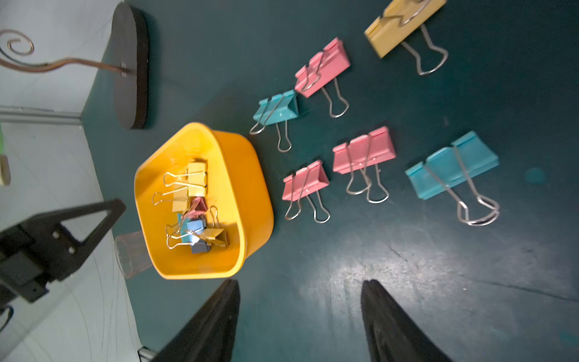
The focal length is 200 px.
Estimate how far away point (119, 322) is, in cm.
61.5
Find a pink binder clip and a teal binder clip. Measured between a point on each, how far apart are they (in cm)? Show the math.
Pink binder clip: at (310, 176), depth ≈ 21.1 cm
Teal binder clip: at (459, 162), depth ≈ 14.1 cm
Gap across the image ≈ 9.8 cm
Depth gap = 21.1 − 14.1 = 7.0 cm
Total distance = √(gap across the image² + depth gap²) = √(9.8² + 7.0²) = 12.0 cm
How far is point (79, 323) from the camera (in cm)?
56.0
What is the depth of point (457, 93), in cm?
15.2
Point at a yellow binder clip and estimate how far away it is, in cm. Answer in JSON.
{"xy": [405, 15], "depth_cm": 15.4}
